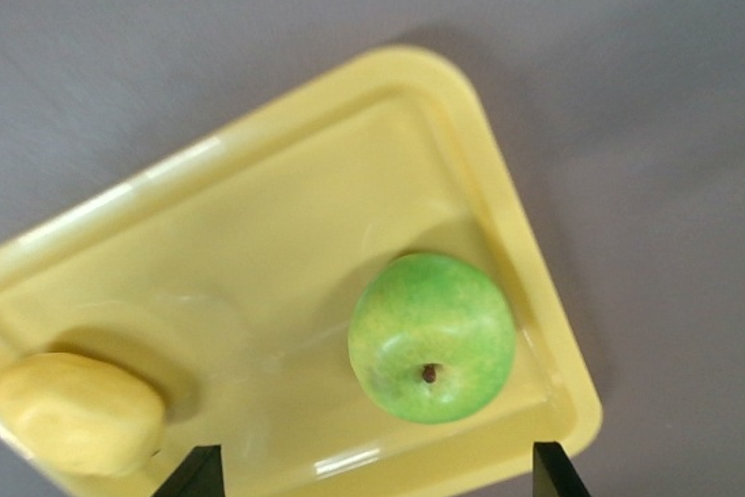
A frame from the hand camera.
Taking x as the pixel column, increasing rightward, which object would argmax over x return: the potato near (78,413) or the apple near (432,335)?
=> the apple
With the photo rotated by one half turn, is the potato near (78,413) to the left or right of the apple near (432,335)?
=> right
